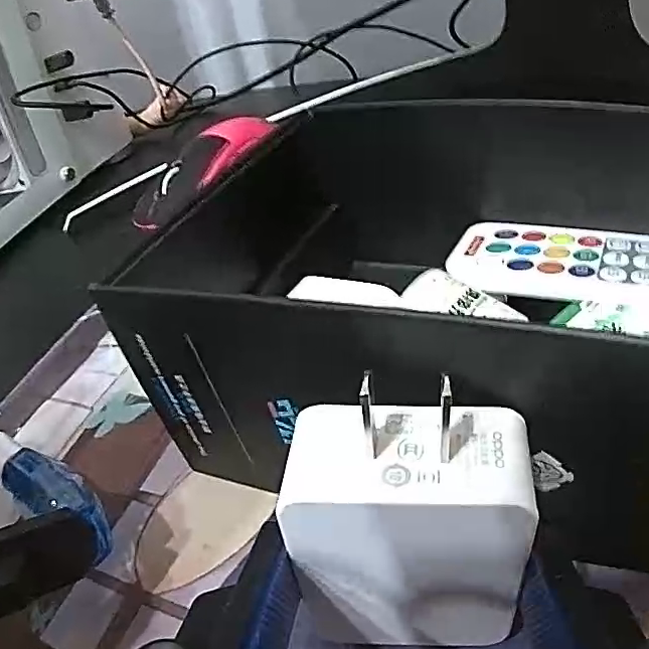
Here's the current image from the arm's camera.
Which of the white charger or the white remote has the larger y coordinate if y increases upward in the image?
The white remote.
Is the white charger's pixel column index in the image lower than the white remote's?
Yes.
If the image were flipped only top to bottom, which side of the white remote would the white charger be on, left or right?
Left.
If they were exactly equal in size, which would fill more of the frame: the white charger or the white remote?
The white charger.
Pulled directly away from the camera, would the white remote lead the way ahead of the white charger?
Yes.
